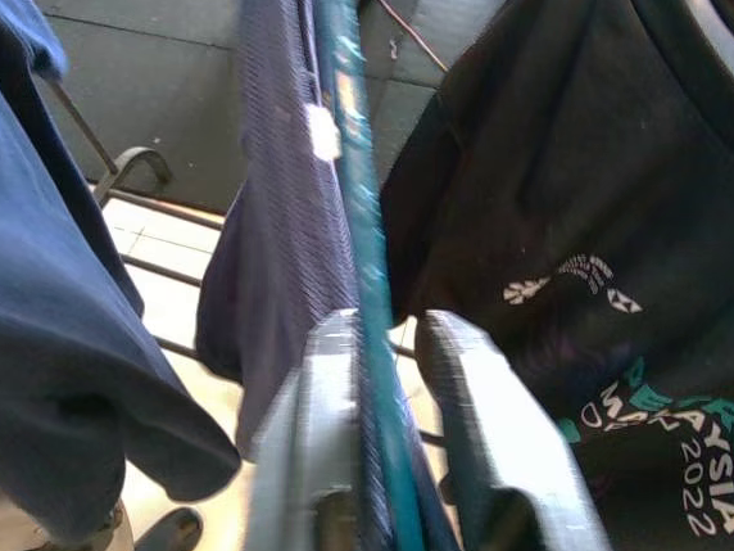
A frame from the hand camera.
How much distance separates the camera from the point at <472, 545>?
about 7.1cm
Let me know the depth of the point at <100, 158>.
about 87.9cm
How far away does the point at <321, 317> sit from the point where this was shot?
about 10.3cm
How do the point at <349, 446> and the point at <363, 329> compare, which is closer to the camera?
the point at <349, 446>
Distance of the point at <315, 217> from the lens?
about 10.9cm
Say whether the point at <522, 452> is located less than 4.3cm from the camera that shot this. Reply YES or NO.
NO
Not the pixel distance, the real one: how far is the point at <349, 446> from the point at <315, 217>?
about 5.3cm
